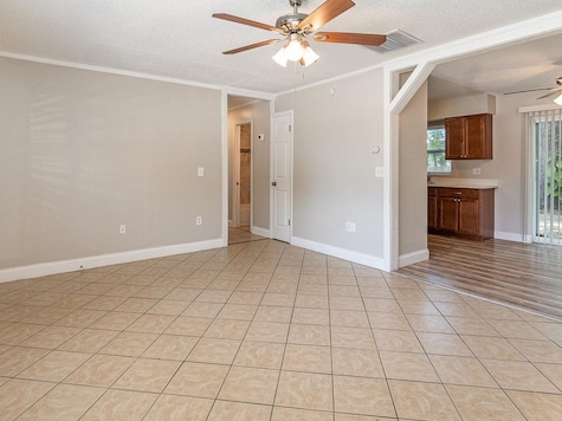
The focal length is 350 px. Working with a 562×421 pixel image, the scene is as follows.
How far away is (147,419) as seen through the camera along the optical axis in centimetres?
171

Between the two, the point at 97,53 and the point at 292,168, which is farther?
the point at 292,168

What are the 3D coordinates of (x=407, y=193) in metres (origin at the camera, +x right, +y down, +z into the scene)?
(1.59, -0.22, 4.44)

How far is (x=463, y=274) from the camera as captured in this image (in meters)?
4.03

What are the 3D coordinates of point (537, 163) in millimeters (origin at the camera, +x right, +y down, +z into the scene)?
(4199, -770, 5770)

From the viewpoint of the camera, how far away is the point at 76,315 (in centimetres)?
290

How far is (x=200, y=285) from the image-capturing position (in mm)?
3660

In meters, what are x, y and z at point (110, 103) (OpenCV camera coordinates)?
(-2.08, -1.31, 4.27)

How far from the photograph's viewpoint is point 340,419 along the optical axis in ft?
5.63

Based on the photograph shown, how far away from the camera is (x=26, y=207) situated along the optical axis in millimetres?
3802

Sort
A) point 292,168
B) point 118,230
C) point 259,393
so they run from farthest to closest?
1. point 292,168
2. point 118,230
3. point 259,393

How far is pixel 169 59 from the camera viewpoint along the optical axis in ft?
12.7

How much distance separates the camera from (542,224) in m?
5.79

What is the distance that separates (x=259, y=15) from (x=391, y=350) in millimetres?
2659

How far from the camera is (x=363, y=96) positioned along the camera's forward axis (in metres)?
4.31

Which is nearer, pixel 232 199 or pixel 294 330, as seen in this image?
pixel 294 330

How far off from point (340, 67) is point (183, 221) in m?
2.90

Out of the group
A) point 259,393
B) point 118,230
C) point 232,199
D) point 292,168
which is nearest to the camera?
point 259,393

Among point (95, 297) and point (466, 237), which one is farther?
point (466, 237)

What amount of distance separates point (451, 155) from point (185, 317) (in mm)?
5555

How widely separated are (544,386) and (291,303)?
5.99 feet

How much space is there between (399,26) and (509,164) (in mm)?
4212

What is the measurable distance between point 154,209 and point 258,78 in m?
2.25
